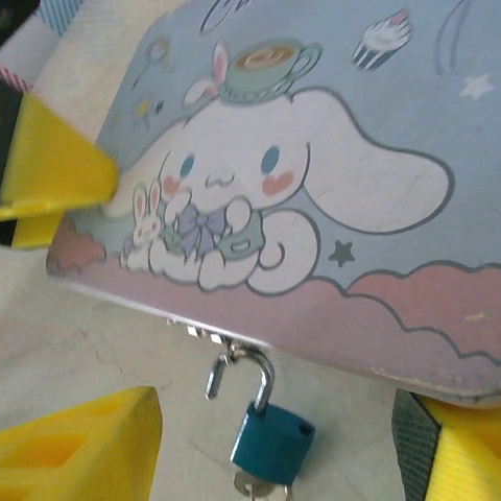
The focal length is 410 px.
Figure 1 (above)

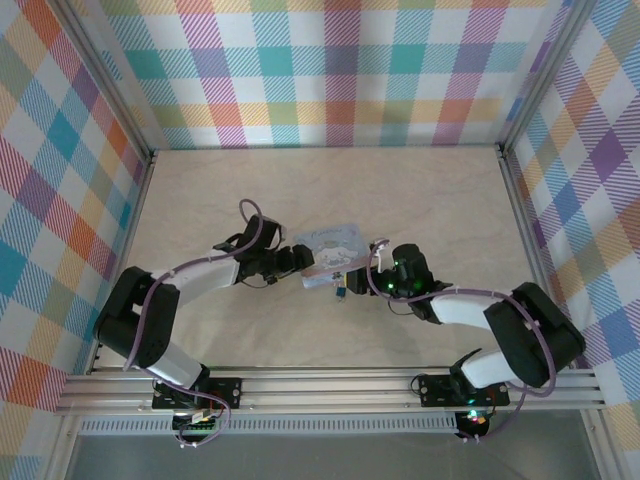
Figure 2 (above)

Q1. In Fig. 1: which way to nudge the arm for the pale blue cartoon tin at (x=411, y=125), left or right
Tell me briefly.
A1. Should be right.

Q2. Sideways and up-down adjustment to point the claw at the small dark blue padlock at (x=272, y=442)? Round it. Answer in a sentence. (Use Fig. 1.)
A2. Move 0 centimetres to the left and 4 centimetres down to align with the small dark blue padlock at (x=272, y=442).

